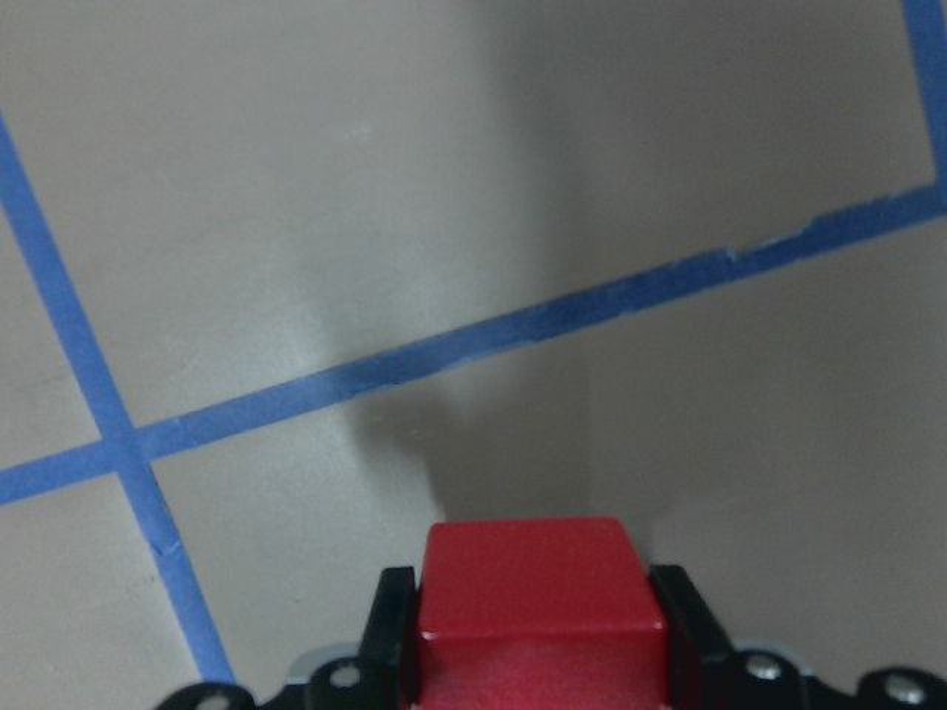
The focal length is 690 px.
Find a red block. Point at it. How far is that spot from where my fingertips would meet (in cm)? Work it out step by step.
Where the fingertips would meet: pixel (530, 603), depth ≈ 16.0 cm
Red block: pixel (540, 617), depth ≈ 12.9 cm
Ahead = object depth - fingertip depth = 12.9 - 16.0 = -3.1 cm
Right of the fingertips ≈ -0.1 cm
Down from the fingertips ≈ -0.9 cm
Straight-line distance = √(ahead² + right² + down²) = √((-3.1)² + (-0.1)² + (-0.9)²) = 3.2 cm
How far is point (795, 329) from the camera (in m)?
0.19
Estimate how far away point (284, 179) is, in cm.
18.2
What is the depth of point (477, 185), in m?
0.18
